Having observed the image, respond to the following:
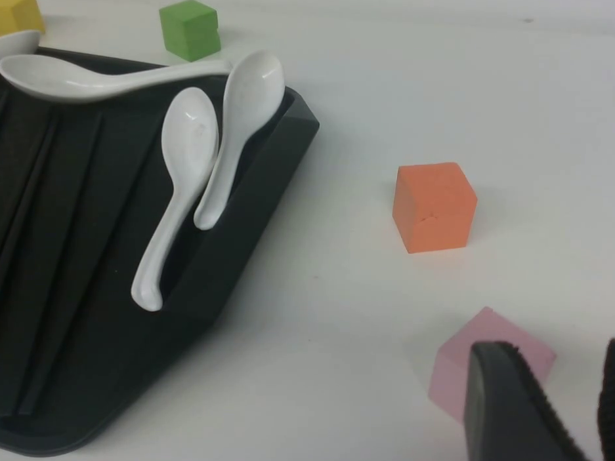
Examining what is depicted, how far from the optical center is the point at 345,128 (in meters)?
0.444

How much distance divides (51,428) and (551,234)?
27.7cm

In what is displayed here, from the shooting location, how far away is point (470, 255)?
33.4cm

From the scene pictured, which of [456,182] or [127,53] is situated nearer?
[456,182]

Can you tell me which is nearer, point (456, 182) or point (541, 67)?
point (456, 182)

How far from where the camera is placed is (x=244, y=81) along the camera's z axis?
0.398 meters

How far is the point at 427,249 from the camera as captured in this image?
1.103 ft

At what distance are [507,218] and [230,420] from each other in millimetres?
201

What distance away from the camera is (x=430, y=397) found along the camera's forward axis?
0.265m

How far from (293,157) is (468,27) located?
305mm

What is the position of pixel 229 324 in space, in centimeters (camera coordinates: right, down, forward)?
(-4.0, 4.9, 30.7)

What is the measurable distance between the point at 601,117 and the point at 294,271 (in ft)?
0.867

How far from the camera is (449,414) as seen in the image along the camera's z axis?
258 mm

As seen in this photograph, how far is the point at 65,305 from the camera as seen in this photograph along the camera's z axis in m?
0.306

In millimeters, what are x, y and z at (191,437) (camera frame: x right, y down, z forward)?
(-50, 90, 259)

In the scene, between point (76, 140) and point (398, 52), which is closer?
point (76, 140)

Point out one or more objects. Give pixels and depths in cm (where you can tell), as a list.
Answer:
- tray [241, 212]: 31.2 cm
- pink cube [495, 338]

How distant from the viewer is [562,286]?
311 mm
